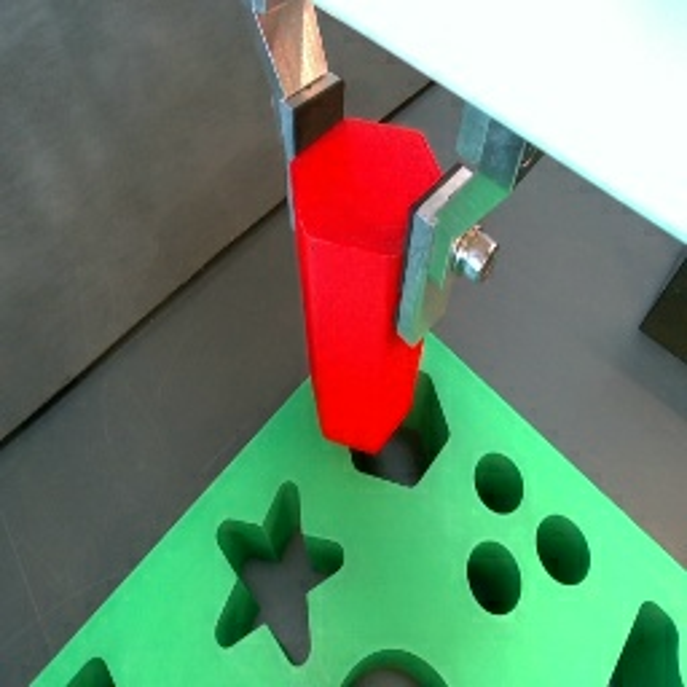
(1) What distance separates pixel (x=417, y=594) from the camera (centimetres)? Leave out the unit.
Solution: 17.0
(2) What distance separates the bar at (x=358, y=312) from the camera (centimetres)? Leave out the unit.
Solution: 13.1
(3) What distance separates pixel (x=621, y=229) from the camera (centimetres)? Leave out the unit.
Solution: 32.4
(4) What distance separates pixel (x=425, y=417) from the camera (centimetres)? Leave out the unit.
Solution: 23.5
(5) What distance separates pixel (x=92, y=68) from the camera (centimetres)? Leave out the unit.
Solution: 26.9
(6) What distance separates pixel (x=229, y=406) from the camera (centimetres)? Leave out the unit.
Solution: 26.9
